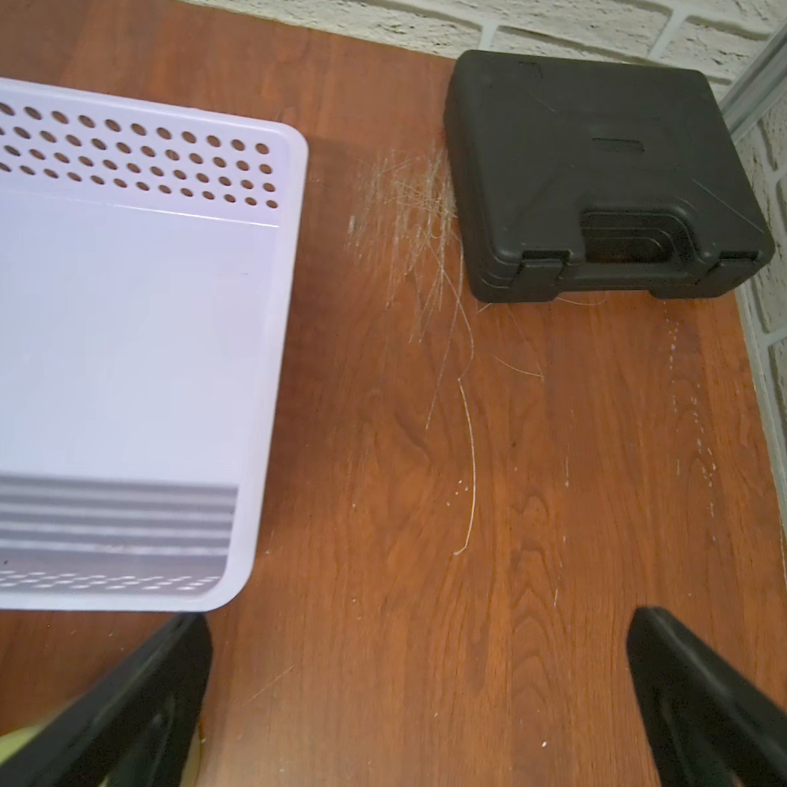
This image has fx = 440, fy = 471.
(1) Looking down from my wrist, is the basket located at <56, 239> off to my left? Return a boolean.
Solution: True
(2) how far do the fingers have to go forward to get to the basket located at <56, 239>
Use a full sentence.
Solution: The forward distance from the fingertips along the gripper's axis to the basket located at <56, 239> is 247 millimeters.
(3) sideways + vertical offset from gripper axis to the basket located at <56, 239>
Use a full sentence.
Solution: The sideways and vertical offset from the gripper's axis to the basket located at <56, 239> is 254 millimeters to the left and 38 millimeters up.
